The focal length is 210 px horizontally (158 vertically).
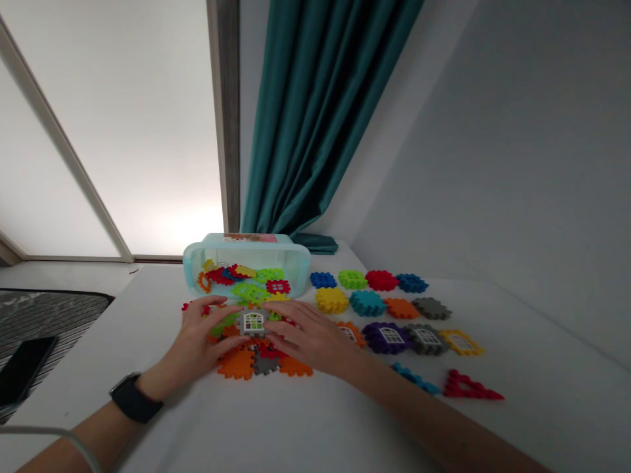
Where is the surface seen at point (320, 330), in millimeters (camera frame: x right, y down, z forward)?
(2, 160, 276)

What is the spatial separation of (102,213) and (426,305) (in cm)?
152.4

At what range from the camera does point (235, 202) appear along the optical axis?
0.965 m

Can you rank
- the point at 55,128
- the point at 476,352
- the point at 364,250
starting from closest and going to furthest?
the point at 476,352, the point at 55,128, the point at 364,250

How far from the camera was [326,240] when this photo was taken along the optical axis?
1.210 m

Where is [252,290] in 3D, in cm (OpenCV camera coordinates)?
(-13.7, 15.8, 43.2)

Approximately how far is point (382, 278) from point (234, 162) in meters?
0.781

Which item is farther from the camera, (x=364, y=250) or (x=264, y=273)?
(x=364, y=250)

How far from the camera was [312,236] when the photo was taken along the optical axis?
1.188 m

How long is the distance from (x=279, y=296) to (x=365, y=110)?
769 mm

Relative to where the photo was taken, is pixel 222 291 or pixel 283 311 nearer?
pixel 283 311

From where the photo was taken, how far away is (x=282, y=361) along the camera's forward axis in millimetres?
330

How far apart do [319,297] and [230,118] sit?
0.864 m

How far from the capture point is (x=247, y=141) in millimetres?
801

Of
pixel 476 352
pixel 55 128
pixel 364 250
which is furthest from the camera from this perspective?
pixel 364 250

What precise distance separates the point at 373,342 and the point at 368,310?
7.5 centimetres

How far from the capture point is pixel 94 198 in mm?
801

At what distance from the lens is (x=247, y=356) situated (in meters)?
0.314

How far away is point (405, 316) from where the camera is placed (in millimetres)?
490

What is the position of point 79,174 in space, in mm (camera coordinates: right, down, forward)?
(-1116, -408, 689)

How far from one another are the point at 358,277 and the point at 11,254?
2345mm

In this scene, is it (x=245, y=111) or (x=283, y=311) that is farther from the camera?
(x=245, y=111)

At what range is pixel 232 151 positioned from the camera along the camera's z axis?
0.791 m
